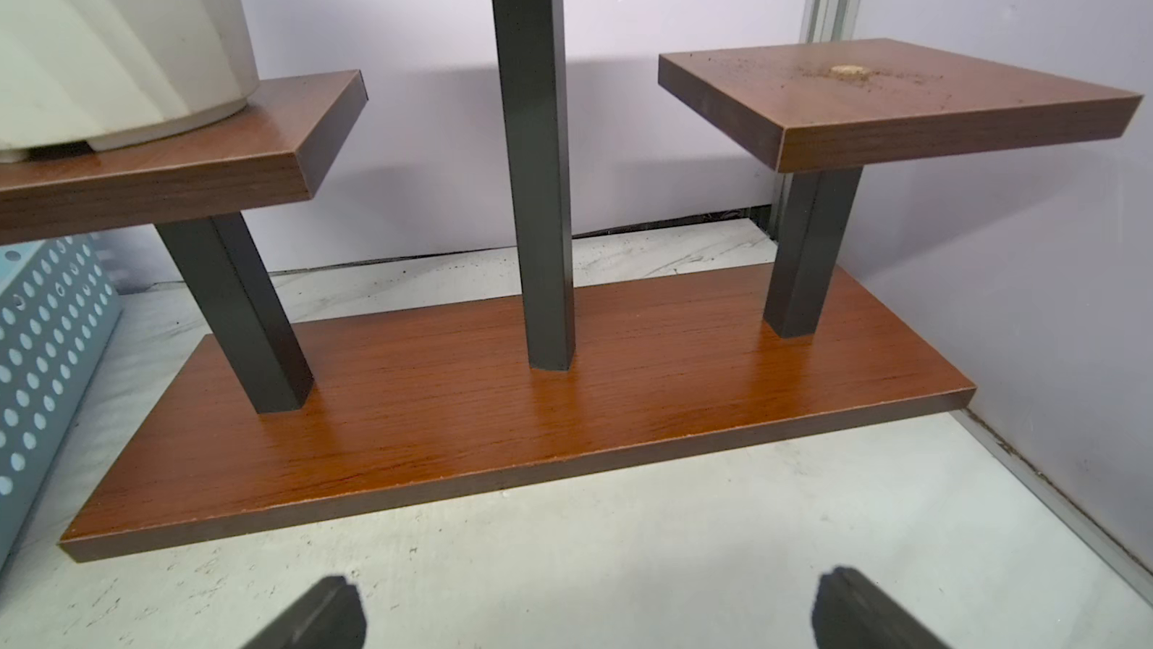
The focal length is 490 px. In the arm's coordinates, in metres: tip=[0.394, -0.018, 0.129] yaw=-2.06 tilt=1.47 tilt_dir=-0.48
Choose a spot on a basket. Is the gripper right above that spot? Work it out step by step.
Basket: pixel (5, 327)
Where the gripper would land: below the picture
Gap right in the picture: about -0.313 m
Gap up in the picture: about 0.158 m
Picture right, in the arm's axes = (cos(yaw), sin(yaw)) = (cos(-2.06), sin(-2.06)) = (-0.470, -0.883)
Picture up, in the arm's axes = (-sin(yaw), cos(yaw)) = (0.883, -0.470)
Move = gap right * picture right + gap up * picture up = -0.313 * (-0.470, -0.883) + 0.158 * (0.883, -0.470) = (0.287, 0.202) m
Target = tip + move = (0.394, -0.018) + (0.287, 0.202) = (0.681, 0.184) m
Distance to move = sqrt(0.287^2 + 0.202^2) = 0.351 m
Lined up (within 0.02 m)? 0.351 >= 0.02, so no
